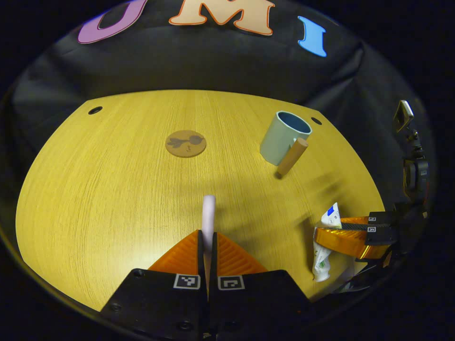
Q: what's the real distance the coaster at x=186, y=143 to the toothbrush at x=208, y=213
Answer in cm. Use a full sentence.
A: The 3D distance between the coaster and the toothbrush comes to 17 centimeters.
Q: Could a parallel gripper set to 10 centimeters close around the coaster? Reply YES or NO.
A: YES
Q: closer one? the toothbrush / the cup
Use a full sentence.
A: Of the toothbrush and the cup, the lower depth value goes to the toothbrush.
